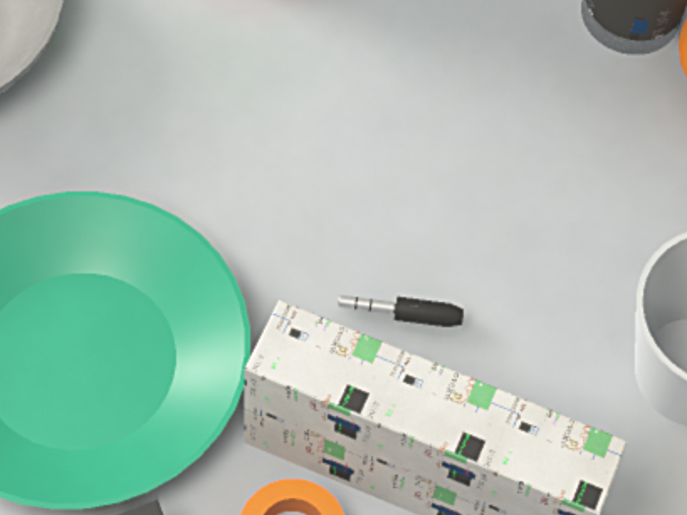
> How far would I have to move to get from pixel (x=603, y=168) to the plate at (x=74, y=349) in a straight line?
11.9 inches
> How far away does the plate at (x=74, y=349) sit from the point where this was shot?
39.0 inches
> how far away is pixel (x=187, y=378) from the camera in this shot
38.7 inches
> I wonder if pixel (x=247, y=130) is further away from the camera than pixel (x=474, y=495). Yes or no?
yes
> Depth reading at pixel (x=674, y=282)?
38.6 inches
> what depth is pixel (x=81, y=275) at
39.7 inches
